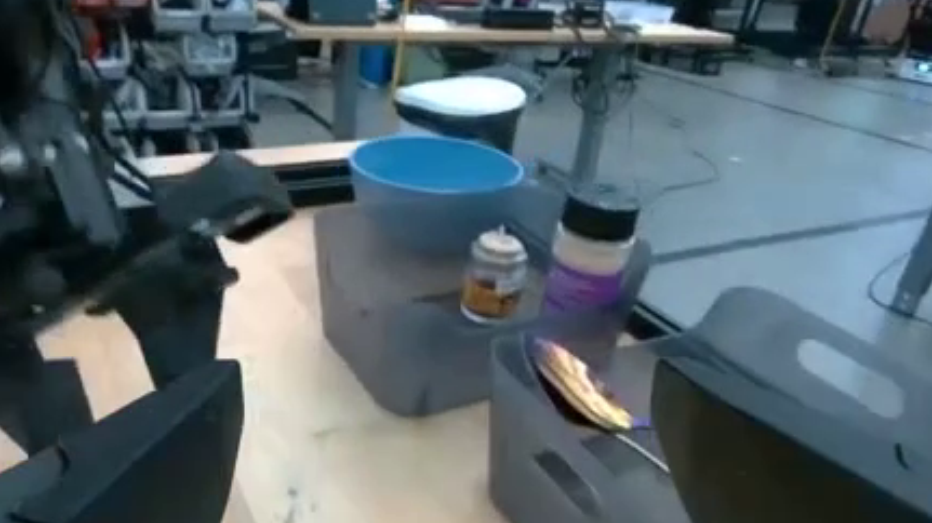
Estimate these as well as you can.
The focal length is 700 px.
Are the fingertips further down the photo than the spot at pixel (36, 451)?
no
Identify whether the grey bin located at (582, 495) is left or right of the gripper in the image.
right
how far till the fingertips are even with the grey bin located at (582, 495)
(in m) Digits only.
0.143
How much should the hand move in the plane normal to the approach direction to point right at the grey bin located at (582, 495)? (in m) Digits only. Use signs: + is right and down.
0.075, 0.137
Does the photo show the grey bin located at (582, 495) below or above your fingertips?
below
